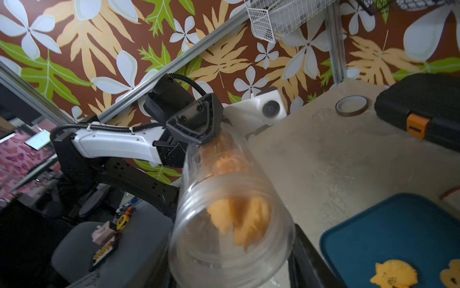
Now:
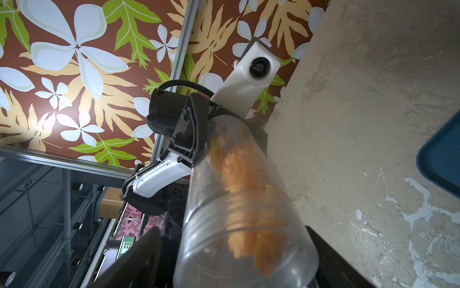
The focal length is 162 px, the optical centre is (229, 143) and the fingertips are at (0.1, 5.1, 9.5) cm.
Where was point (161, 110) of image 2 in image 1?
[163, 94]
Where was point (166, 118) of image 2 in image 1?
[163, 103]
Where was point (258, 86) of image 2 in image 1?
[263, 121]
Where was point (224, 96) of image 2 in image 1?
[232, 113]
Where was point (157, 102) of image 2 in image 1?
[163, 86]
